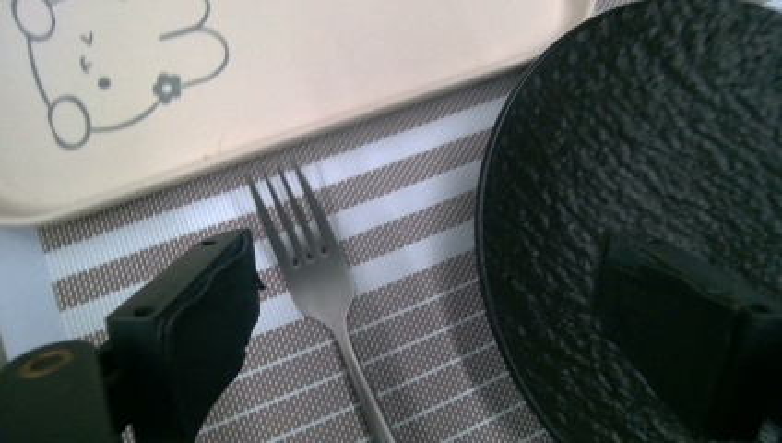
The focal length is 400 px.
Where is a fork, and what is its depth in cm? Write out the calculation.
Position in the image: (314, 264)
Opposite edges: (305, 315), (352, 296)
Apparent size = sqrt((352 - 305)**2 + (315 - 296)**2) = 51 px
Physical size ~ 1.9 cm
Depth = focal length * physical size / apparent size = 400 * 1.9 / 51 = 14.9 cm
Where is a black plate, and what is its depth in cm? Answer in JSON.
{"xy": [637, 146], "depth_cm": 16.8}
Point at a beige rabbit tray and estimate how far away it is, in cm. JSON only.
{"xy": [155, 87], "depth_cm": 15.9}
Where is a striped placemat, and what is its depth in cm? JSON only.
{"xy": [391, 168], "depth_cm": 16.7}
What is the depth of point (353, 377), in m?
0.152
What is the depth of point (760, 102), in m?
0.175
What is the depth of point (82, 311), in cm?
14.4
